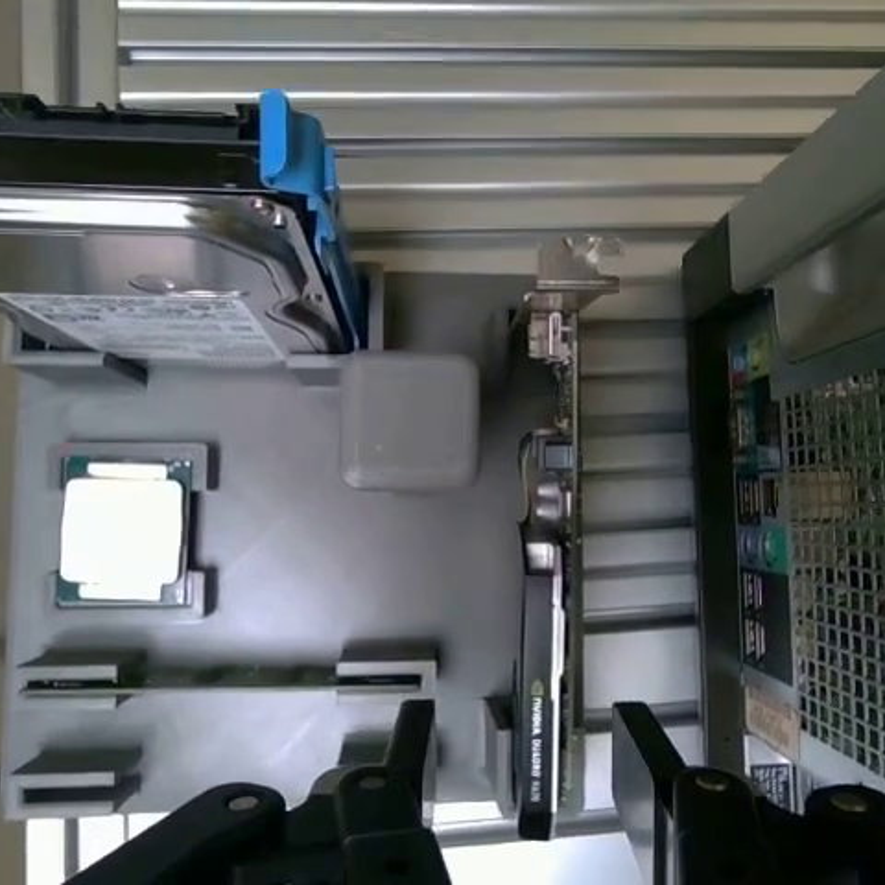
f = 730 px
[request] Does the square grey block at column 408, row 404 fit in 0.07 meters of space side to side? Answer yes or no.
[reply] yes
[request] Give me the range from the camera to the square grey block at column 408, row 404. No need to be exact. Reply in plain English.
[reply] The square grey block at column 408, row 404 is at a depth of 15 centimeters.
